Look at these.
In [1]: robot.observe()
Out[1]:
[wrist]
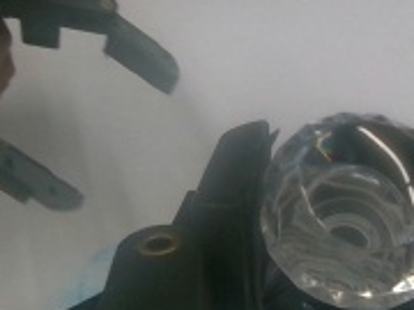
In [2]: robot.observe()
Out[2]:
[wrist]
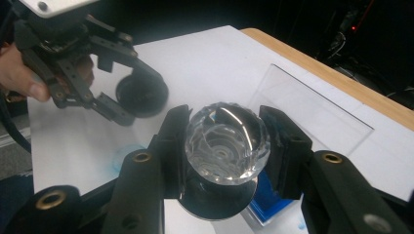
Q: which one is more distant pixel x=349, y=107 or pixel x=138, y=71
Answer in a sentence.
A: Pixel x=349, y=107 is deeper.
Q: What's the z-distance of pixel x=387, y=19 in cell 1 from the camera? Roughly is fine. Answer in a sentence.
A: It's about 0.41 m away.
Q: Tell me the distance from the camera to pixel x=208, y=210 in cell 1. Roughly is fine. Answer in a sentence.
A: It's 0.08 m away.
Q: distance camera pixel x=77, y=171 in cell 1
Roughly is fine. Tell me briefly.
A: 0.33 m from the camera.
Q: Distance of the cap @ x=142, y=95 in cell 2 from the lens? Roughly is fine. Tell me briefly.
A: Depth: 0.22 m.
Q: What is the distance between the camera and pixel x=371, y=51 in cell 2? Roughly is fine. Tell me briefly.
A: About 1.61 m.
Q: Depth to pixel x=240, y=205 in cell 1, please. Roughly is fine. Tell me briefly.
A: Around 0.08 m.
